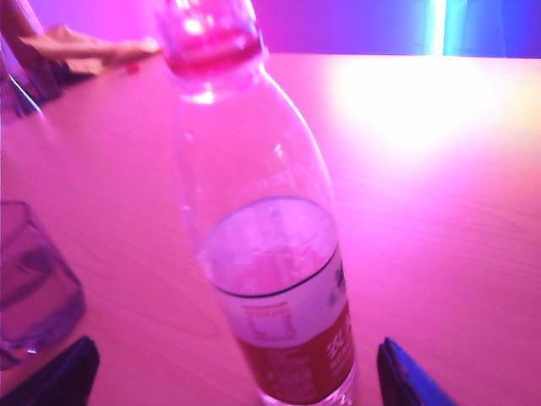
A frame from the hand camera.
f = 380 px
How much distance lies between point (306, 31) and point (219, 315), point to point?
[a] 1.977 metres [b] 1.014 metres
a
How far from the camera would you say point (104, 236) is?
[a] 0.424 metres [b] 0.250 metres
a
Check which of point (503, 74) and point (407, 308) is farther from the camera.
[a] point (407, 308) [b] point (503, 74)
b
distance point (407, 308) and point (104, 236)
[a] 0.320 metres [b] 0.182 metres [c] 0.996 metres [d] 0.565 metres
a
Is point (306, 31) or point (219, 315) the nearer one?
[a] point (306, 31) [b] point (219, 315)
b
